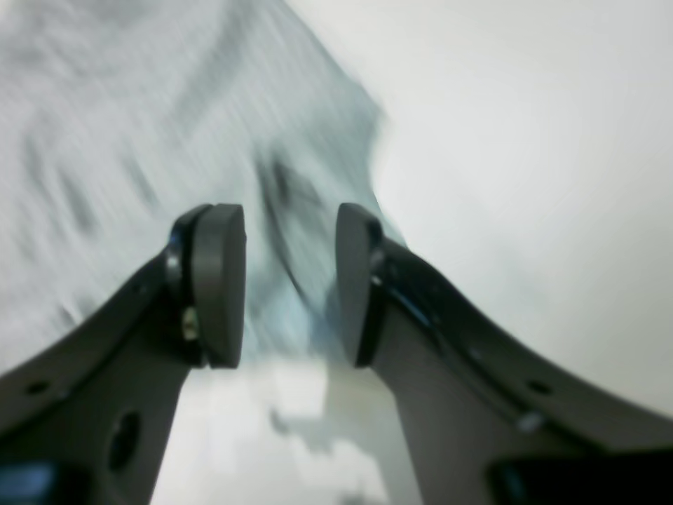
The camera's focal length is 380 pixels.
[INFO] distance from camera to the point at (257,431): 24.8 cm
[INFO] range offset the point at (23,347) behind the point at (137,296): 19.1 cm
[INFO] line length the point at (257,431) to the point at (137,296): 20.1 cm
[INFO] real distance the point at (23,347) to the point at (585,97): 41.8 cm
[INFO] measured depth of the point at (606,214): 23.5 cm
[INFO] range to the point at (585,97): 24.1 cm
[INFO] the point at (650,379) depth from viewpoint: 22.6 cm
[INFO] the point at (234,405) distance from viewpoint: 25.1 cm
